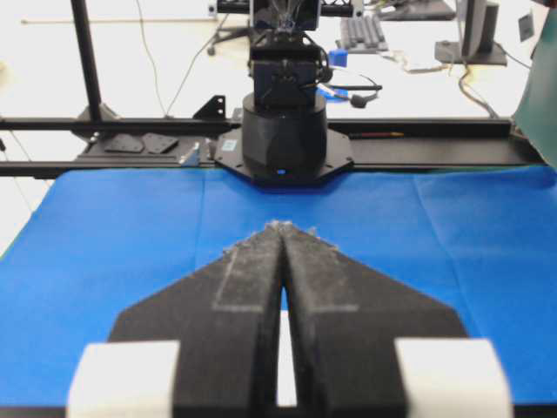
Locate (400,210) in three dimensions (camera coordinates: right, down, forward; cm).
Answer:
(16.0, -0.9, 71.9)

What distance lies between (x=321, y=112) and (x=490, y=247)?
265 millimetres

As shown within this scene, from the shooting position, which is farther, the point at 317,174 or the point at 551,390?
the point at 317,174

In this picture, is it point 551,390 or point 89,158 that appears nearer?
point 551,390

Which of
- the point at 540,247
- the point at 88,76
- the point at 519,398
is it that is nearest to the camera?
the point at 519,398

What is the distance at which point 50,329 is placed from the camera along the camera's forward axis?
1.752 ft

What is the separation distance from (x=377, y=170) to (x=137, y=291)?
39.7 centimetres

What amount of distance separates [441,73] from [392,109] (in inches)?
10.90

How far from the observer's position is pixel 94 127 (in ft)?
2.992

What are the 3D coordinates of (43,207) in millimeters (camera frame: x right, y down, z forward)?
(-296, -12, 722)

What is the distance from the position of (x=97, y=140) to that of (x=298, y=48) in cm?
39.1

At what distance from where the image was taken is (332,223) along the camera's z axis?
693 millimetres

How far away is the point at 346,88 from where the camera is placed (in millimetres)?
1181

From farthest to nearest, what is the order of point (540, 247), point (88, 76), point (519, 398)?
point (88, 76) > point (540, 247) > point (519, 398)

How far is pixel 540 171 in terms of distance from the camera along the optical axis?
0.815 metres

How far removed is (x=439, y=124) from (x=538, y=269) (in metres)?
0.343

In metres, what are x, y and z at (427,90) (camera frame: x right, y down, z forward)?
(0.322, -0.268, 1.194)

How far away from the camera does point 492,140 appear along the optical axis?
0.885m

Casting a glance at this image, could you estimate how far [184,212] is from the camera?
2.343 feet

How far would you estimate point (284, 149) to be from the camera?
0.734 metres

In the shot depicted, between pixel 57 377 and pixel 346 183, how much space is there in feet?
1.472

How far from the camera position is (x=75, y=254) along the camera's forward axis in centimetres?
63.5
